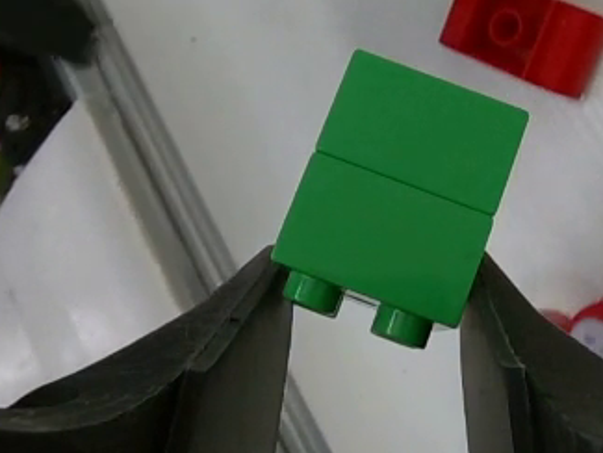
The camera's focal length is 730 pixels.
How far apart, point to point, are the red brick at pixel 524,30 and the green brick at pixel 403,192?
Around 162 millimeters, point to point.

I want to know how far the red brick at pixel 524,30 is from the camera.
I'd estimate 251 millimeters.

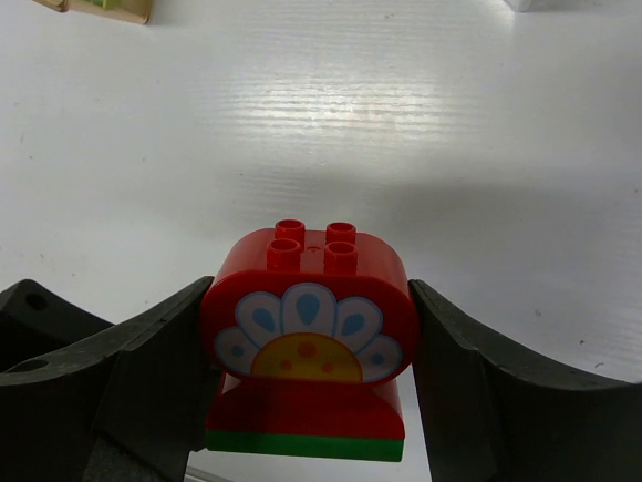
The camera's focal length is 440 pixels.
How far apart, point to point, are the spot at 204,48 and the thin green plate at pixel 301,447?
Around 238 millimeters, point to point.

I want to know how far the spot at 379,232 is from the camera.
I'd estimate 261 millimeters.

